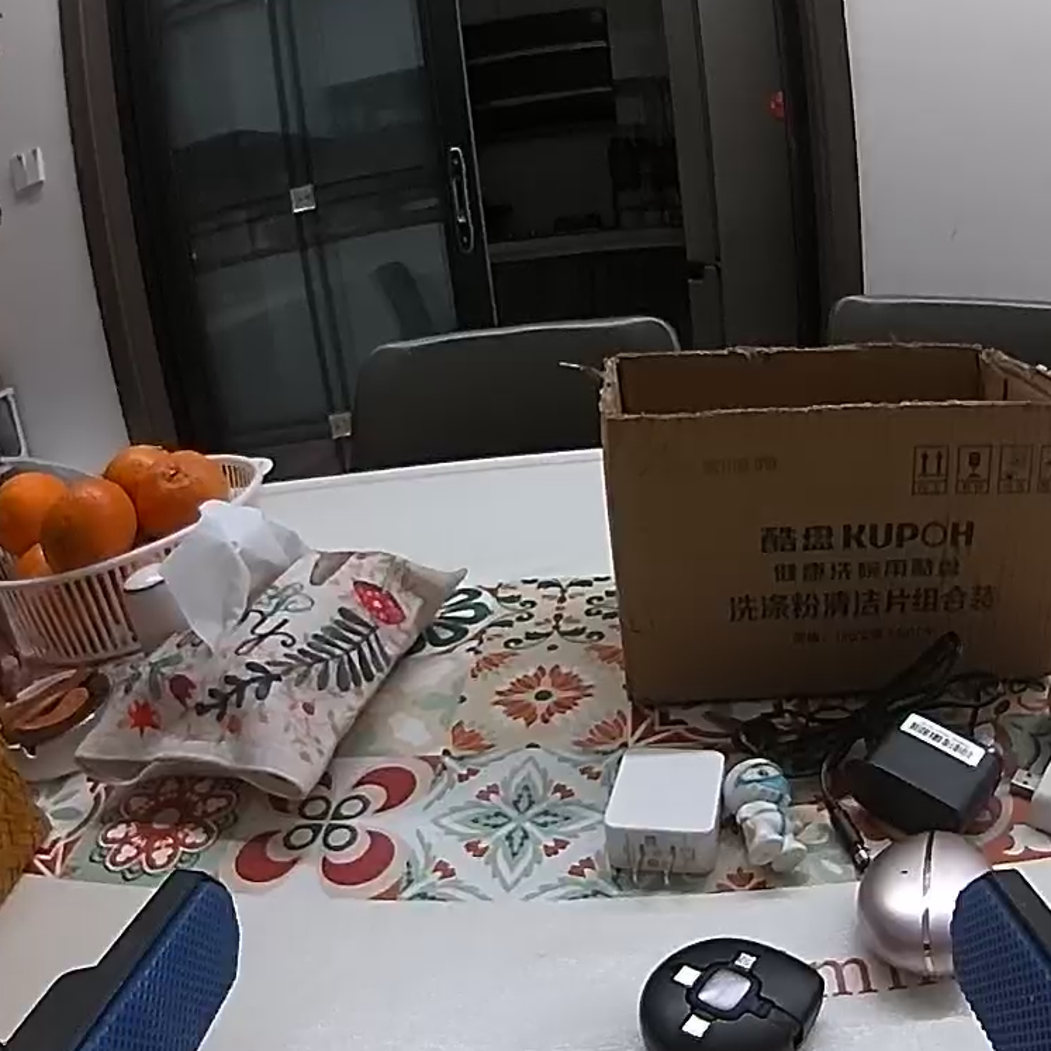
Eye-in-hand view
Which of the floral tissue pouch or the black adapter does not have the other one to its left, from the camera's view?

the floral tissue pouch

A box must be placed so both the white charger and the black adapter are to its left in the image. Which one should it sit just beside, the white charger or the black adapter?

the black adapter

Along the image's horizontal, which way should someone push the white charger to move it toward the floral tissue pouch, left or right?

left

